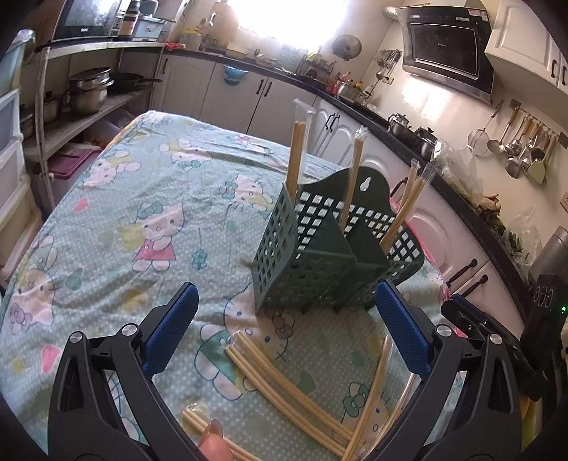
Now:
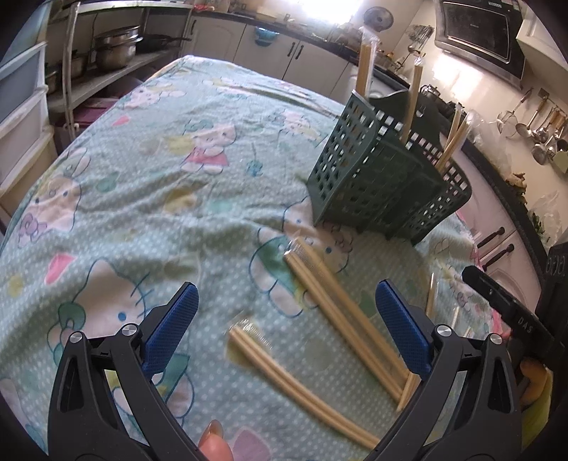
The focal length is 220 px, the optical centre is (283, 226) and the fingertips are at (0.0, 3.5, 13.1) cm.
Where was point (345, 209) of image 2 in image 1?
[284, 298]
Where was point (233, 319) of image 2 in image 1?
[185, 402]
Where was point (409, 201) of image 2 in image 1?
[352, 282]
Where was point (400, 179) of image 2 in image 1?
[336, 271]
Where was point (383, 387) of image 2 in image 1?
[325, 447]
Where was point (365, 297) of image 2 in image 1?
[304, 376]
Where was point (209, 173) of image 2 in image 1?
[157, 271]
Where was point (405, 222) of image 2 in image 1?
[352, 296]
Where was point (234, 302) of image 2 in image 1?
[185, 390]
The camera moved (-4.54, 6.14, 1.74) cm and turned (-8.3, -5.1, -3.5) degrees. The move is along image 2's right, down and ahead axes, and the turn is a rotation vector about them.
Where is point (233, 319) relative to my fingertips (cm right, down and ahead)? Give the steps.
Match in image 1: (185, 402)
Lens distortion: too large to triangulate
Depth ≈ 13.4 cm
Right of the camera ≈ -3.4 cm
Down from the camera ≈ 6.2 cm
Offset = (right, down, depth) - fingertips = (-3.4, 6.2, 13.4) - (0.0, 3.5, 13.1) = (-3.4, 2.7, 0.3) cm
Between the fingers? no
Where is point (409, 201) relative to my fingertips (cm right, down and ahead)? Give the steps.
Match in image 1: (352, 282)
Lens distortion: too large to triangulate
Depth ≈ 20.7 cm
Right of the camera ≈ 13.6 cm
Down from the camera ≈ -2.7 cm
Offset = (right, down, depth) - fingertips = (13.6, -2.7, 20.7) - (0.0, 3.5, 13.1) = (13.6, -6.2, 7.6) cm
Between the fingers? no
